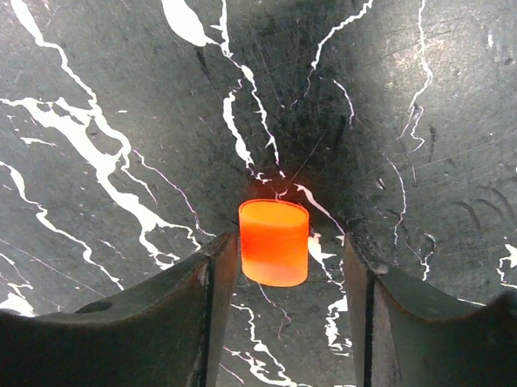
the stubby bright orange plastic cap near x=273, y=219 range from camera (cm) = 14.0
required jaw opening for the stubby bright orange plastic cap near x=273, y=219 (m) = 0.026
